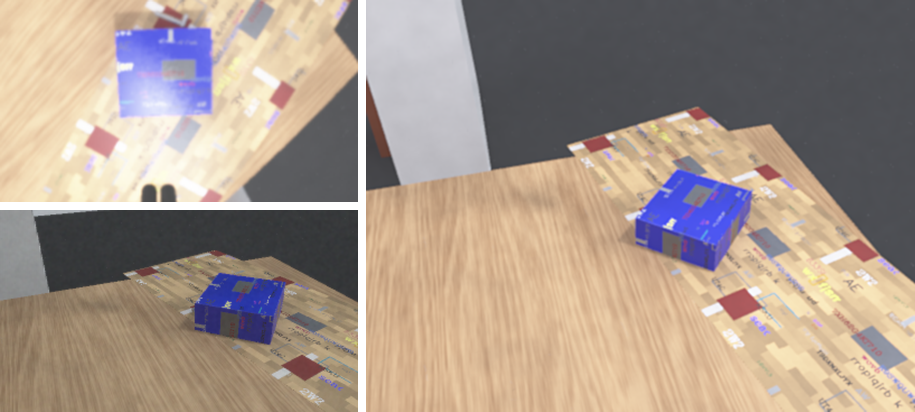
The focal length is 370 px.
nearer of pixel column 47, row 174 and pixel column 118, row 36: pixel column 118, row 36
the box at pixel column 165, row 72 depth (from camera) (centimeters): 41.6
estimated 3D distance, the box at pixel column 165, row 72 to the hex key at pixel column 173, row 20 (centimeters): 7.1
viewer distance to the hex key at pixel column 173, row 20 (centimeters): 44.0
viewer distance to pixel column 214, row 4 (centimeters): 44.4
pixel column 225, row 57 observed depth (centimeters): 45.9
